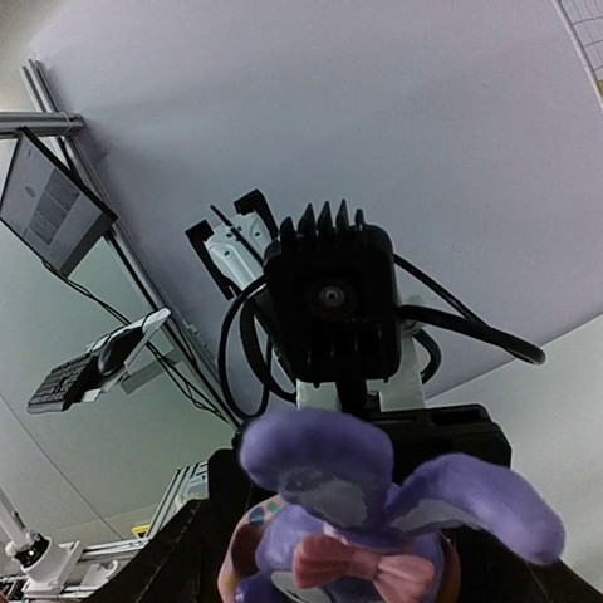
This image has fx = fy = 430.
(1) Which side should the gripper move toward to increase its distance from the pink bow located at (408,577)?
Solution: left
(2) Would the bunny located at (353,537) be too far for the gripper if its fingertips can move just 2 centimetres?
Solution: yes
